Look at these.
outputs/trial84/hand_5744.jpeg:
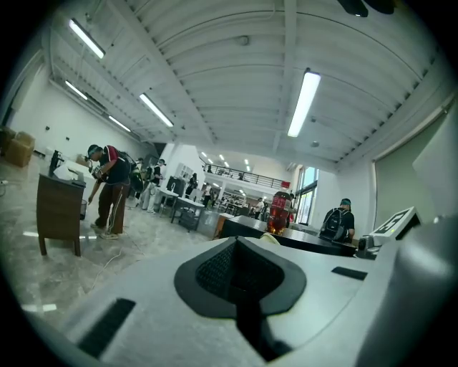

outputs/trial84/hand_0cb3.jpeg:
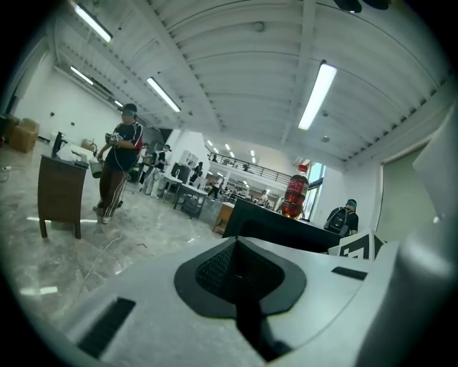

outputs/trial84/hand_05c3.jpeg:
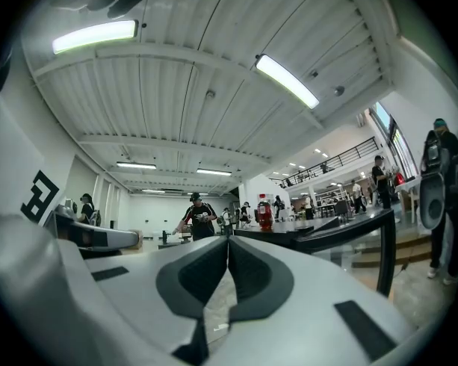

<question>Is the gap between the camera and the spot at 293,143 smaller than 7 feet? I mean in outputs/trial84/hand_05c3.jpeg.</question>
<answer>no</answer>
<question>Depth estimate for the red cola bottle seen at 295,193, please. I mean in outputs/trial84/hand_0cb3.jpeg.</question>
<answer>It's roughly 0.9 feet from the lens.</answer>
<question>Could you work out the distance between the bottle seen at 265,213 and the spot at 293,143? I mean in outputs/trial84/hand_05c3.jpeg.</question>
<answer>About 9.7 feet apart.</answer>
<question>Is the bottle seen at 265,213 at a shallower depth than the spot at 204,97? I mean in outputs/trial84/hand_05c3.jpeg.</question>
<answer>yes</answer>
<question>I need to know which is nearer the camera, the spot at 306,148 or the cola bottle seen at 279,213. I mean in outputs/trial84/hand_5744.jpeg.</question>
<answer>The cola bottle seen at 279,213 is in front.</answer>
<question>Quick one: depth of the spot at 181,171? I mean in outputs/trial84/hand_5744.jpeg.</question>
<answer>Around 13.4 feet.</answer>
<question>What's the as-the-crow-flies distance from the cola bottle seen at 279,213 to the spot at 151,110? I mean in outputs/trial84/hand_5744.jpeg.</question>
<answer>It comes to 12.9 feet.</answer>
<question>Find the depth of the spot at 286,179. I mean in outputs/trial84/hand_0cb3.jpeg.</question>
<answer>That's 15.0 feet.</answer>
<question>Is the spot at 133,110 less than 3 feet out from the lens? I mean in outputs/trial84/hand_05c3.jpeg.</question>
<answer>no</answer>
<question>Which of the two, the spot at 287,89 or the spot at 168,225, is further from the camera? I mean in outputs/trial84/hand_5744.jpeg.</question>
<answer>Probably the spot at 168,225.</answer>
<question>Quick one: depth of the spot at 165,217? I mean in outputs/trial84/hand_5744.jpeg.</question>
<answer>Close to 9.4 feet.</answer>
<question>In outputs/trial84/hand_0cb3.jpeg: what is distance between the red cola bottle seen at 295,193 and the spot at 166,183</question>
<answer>About 11.9 feet.</answer>
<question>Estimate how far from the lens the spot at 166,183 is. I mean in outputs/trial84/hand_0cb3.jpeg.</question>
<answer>Its depth is about 10.3 feet.</answer>
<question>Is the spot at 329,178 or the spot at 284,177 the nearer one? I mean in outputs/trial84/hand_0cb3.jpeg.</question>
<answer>The spot at 329,178 is closest.</answer>
